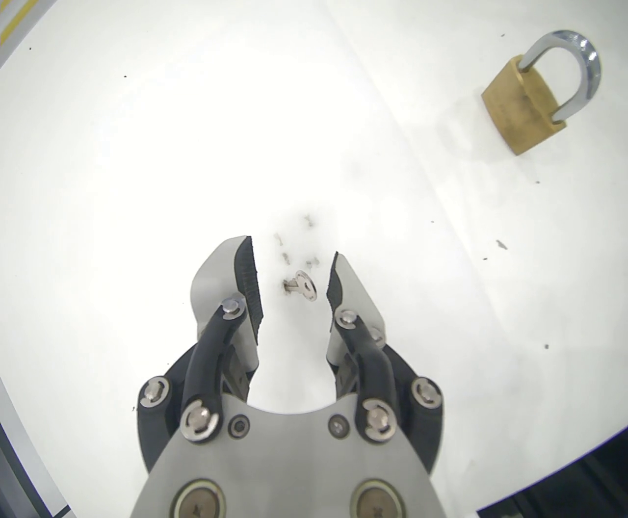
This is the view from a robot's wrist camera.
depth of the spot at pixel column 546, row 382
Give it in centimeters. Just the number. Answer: 13.6
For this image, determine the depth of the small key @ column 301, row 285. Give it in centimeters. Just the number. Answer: 15.0
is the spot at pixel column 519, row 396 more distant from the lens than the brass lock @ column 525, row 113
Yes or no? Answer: yes
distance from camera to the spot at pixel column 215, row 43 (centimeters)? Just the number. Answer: 16.7
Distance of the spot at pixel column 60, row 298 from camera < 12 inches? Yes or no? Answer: yes
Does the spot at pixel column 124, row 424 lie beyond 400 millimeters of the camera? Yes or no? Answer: no
